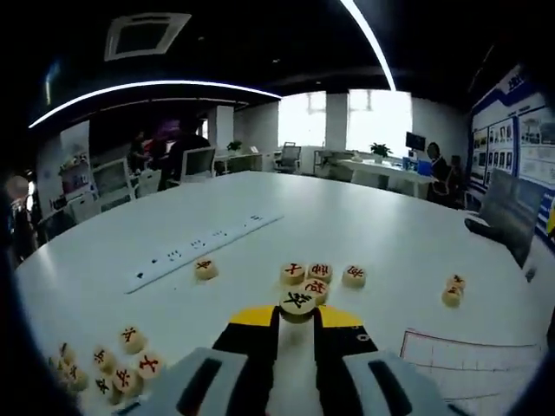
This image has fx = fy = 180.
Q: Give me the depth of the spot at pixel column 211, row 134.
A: 5300 mm or so.
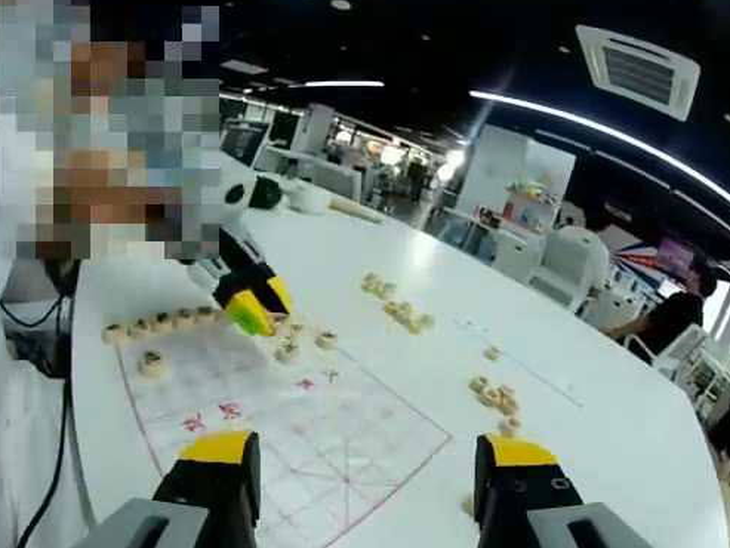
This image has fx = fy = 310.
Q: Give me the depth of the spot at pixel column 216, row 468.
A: 72 mm or so.
